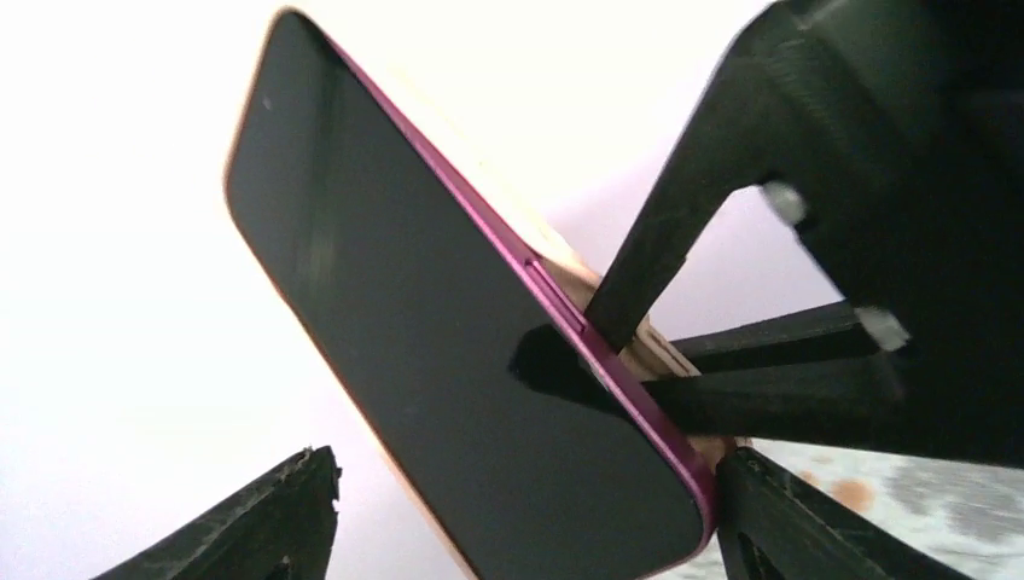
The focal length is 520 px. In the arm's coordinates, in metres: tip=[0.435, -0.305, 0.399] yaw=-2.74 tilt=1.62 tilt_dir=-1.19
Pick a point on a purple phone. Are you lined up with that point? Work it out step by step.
Purple phone: pixel (563, 489)
Where the gripper would land, going straight down: (589, 572)
Gap right in the image ≈ 0.003 m
Gap up in the image ≈ 0.009 m
Image right, in the arm's axes = (cos(yaw), sin(yaw)) = (cos(-2.74), sin(-2.74)) = (-0.920, -0.391)
Image up, in the arm's axes = (-sin(yaw), cos(yaw)) = (0.391, -0.920)
Move = gap right × image right + gap up × image up = 0.003 × (-0.920, -0.391) + 0.009 × (0.391, -0.920) = (0.001, -0.009) m
New position = tip + move = (0.435, -0.305) + (0.001, -0.009) = (0.436, -0.314) m
Distance to move = √(0.001² + (-0.009)²) = 0.009 m
Lined up (within 0.02 m)? 0.009 < 0.02, so yes
